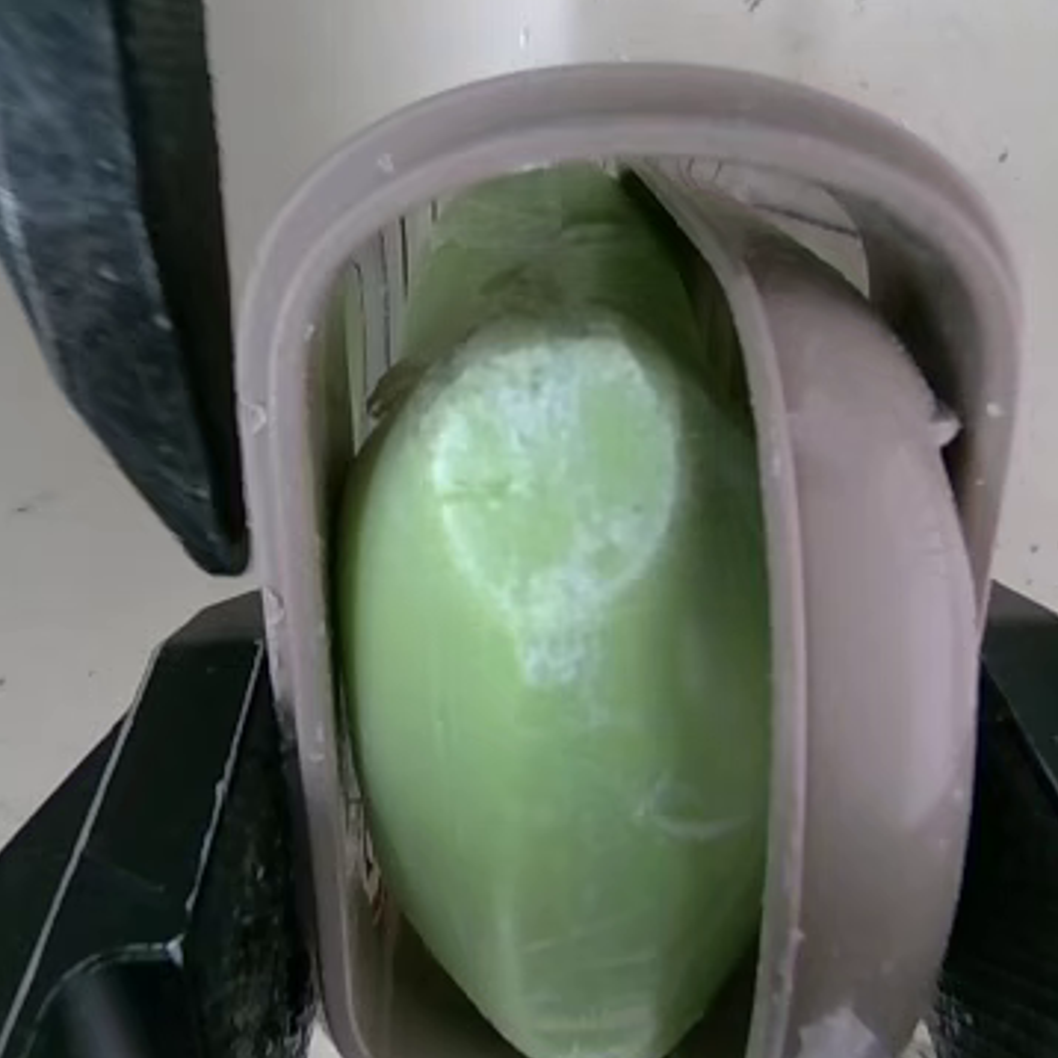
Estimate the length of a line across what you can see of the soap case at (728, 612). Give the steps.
Actual size ≈ 3.8 cm
Opposite edges: (264, 594), (979, 622)
Apparent size = √((979 - 264)² + (622 - 594)²) = 716 px
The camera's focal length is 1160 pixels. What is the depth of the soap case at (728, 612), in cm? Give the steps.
Distance = focal length · actual size / apparent size = 1160 · 3.8 / 716 = 6.2 cm
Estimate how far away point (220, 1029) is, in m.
0.061
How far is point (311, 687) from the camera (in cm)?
6.6
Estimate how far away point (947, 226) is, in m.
0.068
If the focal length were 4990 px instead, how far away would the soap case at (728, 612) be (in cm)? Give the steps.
Distance = focal length · actual size / apparent size = 4990 · 3.8 / 716 = 26.5 cm
